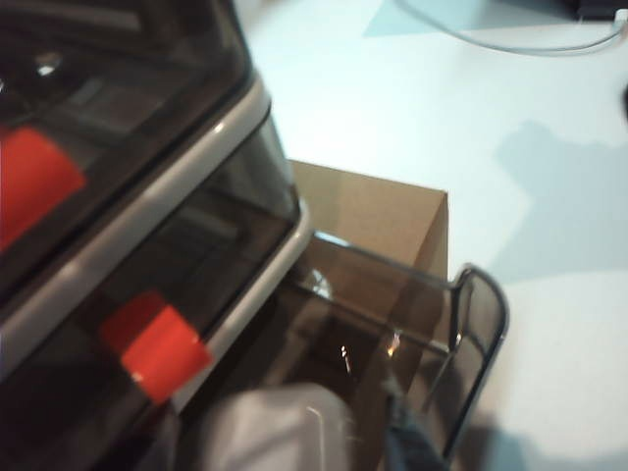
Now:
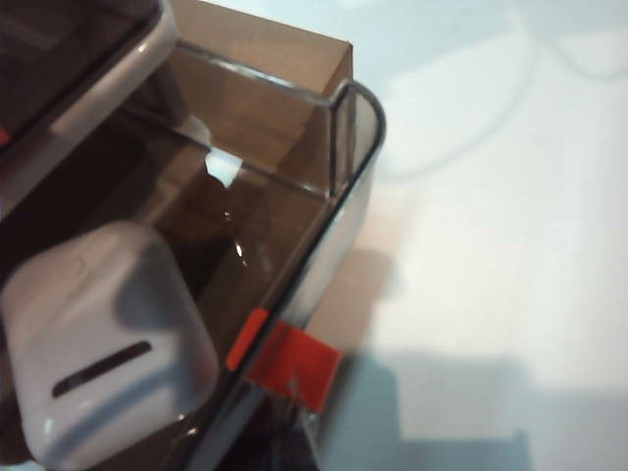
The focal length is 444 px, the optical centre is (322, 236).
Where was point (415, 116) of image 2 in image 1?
[508, 234]
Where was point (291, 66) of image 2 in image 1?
[394, 216]
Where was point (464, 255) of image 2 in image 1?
[580, 381]
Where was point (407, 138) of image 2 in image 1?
[503, 257]
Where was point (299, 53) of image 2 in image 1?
[400, 204]
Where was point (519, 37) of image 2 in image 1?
[606, 149]
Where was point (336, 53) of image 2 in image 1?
[433, 202]
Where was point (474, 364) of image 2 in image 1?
out of view
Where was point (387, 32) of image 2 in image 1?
[470, 155]
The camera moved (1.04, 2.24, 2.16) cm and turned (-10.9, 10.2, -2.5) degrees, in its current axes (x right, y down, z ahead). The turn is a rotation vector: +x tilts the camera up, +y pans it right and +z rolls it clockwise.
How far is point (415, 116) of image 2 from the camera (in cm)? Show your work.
Same point in image 1: (508, 234)
Lens distortion: small
Without the rotation = (508, 234) rotated by (10.9, -10.2, 2.5) degrees = (425, 157)
Shift in y = 157 − 116 = 41 px
Pixels from centre = 157 − 236 = -79 px
Depth = (focal length × move down − pixels from centre × move ahead) ÷ shift = (444 × 2.24 − (-79) × 2.16) ÷ 41 = (994.56 − (-170.64)) ÷ 41 = 1165.2 ÷ 41 = 28.4 cm
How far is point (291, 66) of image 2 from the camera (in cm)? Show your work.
Same point in image 1: (394, 216)
Lens distortion: small
Without the rotation = (394, 216) rotated by (10.9, -10.2, 2.5) degrees = (318, 132)
Shift in y = 132 − 66 = 66 px
Pixels from centre = 132 − 236 = -104 px
Depth = (focal length × move down − pixels from centre × move ahead) ÷ shift = (444 × 2.24 − (-104) × 2.16) ÷ 66 = (994.56 − (-224.64)) ÷ 66 = 1219.2 ÷ 66 = 18.5 cm
